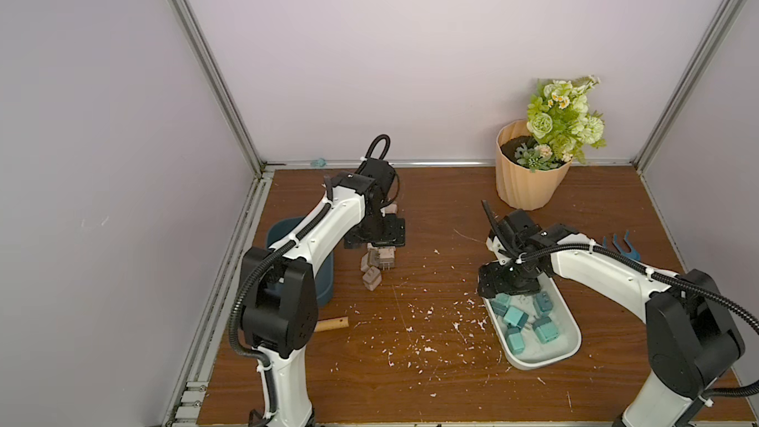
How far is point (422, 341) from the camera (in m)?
0.890
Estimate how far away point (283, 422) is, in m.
0.622
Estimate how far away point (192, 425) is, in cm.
80.0
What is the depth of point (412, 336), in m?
0.894
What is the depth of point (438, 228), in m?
1.086
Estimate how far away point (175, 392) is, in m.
0.878
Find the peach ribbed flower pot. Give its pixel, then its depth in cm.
(519, 186), 103.1 cm
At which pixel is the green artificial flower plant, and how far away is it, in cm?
(561, 120), 94.4 cm
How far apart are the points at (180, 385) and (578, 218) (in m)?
1.051
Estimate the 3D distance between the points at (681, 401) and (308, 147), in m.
1.081
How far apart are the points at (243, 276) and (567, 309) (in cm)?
65.5
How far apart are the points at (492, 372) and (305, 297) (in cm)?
50.3
